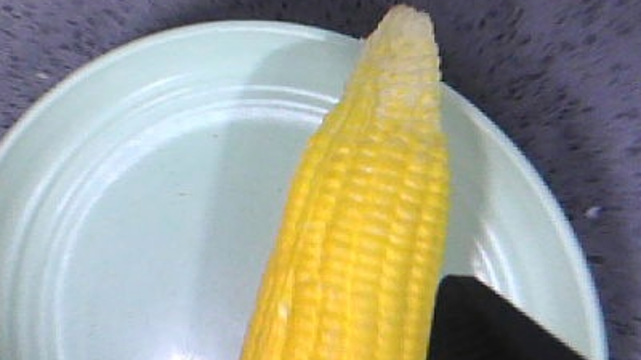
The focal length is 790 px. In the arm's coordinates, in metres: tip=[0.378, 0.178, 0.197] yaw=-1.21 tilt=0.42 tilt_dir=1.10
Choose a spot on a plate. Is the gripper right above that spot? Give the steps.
Plate: at (124, 210)
Where the gripper would land: (296, 242)
Error right in the picture: about -0.065 m
Error up in the picture: about -0.004 m
Picture right, in the arm's axes = (cos(yaw), sin(yaw)) = (cos(-1.21), sin(-1.21)) = (0.353, -0.936)
Picture up, in the arm's axes = (-sin(yaw), cos(yaw)) = (0.936, 0.353)
Move = error right * picture right + error up * picture up = -0.065 * (0.353, -0.936) + (-0.004) * (0.936, 0.353) = (-0.027, 0.059) m
Goal = tip + move = (0.378, 0.178) + (-0.027, 0.059) = (0.351, 0.237) m
Length of the move = sqrt((-0.027)^2 + 0.059^2) = 0.065 m
Lined up (within 0.02 m)? 0.065 >= 0.02, so no
